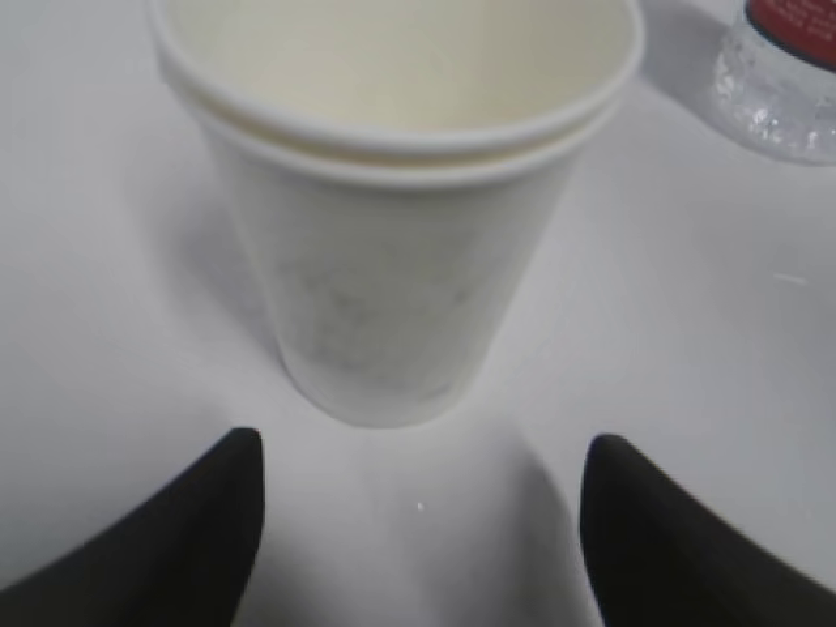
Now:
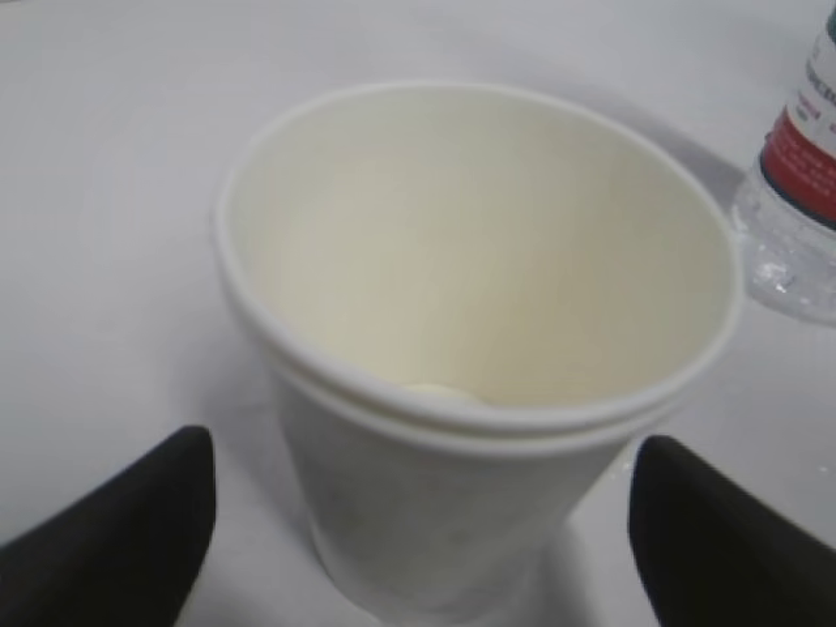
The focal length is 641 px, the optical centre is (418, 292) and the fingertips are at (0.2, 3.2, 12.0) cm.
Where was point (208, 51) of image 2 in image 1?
out of view
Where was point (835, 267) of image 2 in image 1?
[826, 107]
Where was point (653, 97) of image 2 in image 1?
out of view
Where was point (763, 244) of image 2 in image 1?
[745, 88]
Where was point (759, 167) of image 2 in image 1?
[743, 12]
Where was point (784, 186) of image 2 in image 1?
[771, 29]
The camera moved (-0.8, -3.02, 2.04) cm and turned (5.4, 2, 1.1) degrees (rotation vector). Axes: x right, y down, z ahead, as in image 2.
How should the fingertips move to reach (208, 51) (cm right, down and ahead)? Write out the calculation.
Match in image 1: out of view, so can't triangulate
Depth by eye ≈ 30.1 cm
Right of the camera ≈ -9.7 cm
Down from the camera ≈ -11.2 cm
From the fingertips = (right, down, depth) - fingertips = (-9.7, -11.2, 30.1) - (0.2, 3.2, 12.0) = (-9.9, -14.4, 18.1) cm
Between the fingers? no
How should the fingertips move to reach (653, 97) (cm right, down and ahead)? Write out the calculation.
Match in image 1: out of view, so can't triangulate
Depth by eye ≈ 29.7 cm
Right of the camera ≈ 10.8 cm
Down from the camera ≈ -8.9 cm
From the fingertips = (right, down, depth) - fingertips = (10.8, -8.9, 29.7) - (0.2, 3.2, 12.0) = (10.6, -12.1, 17.7) cm
Between the fingers? no
